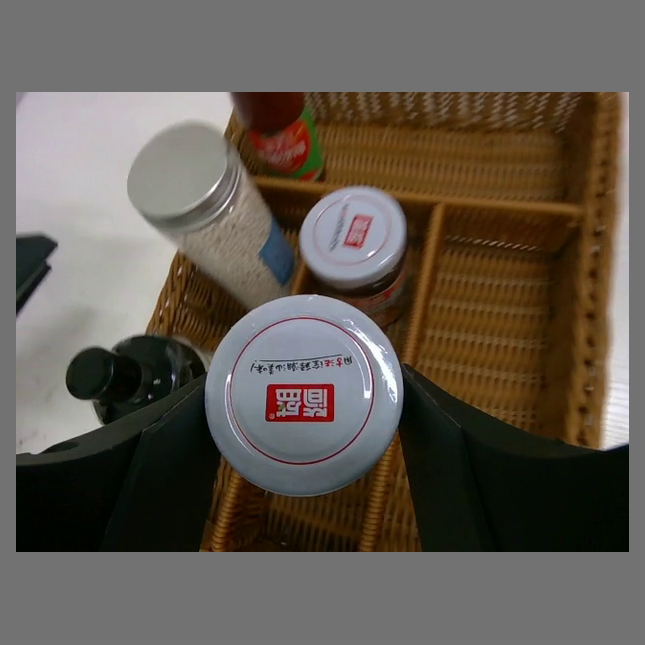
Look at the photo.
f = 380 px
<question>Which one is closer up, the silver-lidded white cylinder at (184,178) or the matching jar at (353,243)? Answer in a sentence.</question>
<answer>For the silver-lidded white cylinder at (184,178) versus the matching jar at (353,243), closer to the camera is the silver-lidded white cylinder.</answer>
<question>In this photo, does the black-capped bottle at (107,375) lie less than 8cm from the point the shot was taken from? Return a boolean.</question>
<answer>false</answer>
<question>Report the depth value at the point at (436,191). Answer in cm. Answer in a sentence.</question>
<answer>The camera sees the point at (436,191) at a depth of 31.8cm.</answer>
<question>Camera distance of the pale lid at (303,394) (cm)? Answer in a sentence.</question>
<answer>From where the picture was taken, the pale lid at (303,394) is about 10.6cm away.</answer>
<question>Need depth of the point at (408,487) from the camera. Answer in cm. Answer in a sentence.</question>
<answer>The distance from the camera to the point at (408,487) is 25.4cm.</answer>
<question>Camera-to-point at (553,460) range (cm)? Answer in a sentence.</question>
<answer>Measured from the camera, the point at (553,460) is 4.3cm away.</answer>
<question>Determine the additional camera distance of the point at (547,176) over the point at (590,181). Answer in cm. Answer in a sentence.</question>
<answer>The distance from the camera to the point at (547,176) exceeds that to the point at (590,181) by 5.9cm.</answer>
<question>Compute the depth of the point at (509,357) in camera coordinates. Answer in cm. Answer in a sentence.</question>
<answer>In camera coordinates, the point at (509,357) has a depth of 26.4cm.</answer>
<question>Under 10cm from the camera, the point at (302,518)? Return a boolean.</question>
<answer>false</answer>
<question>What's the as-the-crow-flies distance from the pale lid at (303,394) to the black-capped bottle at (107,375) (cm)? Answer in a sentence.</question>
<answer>distance from the pale lid at (303,394) to the black-capped bottle at (107,375) is roughly 11.1cm</answer>
